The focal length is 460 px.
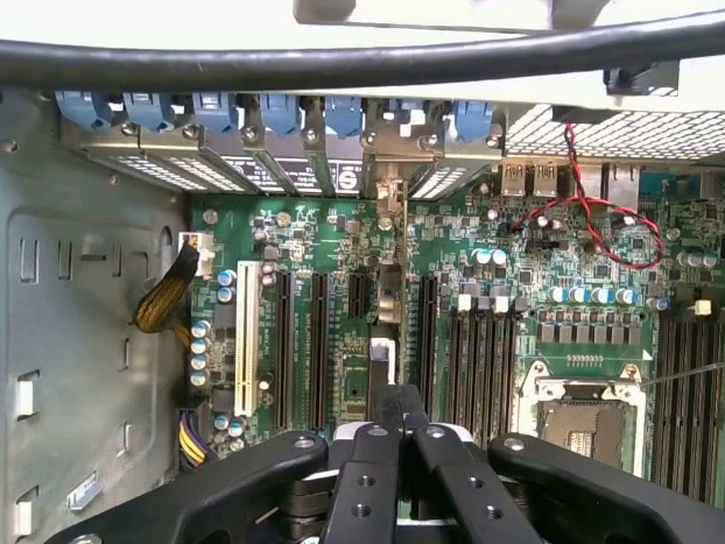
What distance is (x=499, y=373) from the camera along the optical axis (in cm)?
26.6

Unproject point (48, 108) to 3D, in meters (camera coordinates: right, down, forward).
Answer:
(-0.100, -0.052, 0.144)

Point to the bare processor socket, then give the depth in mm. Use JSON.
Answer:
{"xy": [584, 418], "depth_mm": 268}

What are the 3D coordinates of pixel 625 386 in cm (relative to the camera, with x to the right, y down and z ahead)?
(15.5, 6.7, 26.8)

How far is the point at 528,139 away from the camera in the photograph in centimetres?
20.3

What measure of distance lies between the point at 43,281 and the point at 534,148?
8.23 inches

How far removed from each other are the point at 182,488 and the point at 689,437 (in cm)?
30.2

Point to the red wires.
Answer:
(593, 226)

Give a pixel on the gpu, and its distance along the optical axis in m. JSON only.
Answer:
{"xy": [385, 341], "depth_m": 0.200}

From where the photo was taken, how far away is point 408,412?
0.130 metres

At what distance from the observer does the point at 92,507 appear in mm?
181

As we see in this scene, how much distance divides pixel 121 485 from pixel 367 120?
192mm

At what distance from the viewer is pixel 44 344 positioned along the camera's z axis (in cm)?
15.0

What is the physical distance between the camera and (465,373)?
26.6 centimetres

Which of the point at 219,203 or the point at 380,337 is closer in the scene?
the point at 380,337

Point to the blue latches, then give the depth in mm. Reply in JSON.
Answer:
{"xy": [280, 108], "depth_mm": 140}

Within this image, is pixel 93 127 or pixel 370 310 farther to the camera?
pixel 370 310

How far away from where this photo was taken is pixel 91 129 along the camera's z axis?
5.90 inches

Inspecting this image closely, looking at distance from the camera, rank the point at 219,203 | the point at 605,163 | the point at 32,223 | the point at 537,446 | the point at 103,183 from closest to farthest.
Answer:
the point at 537,446 → the point at 32,223 → the point at 103,183 → the point at 605,163 → the point at 219,203

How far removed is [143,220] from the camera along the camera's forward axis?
21.9 centimetres

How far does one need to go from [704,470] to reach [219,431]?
11.36 inches
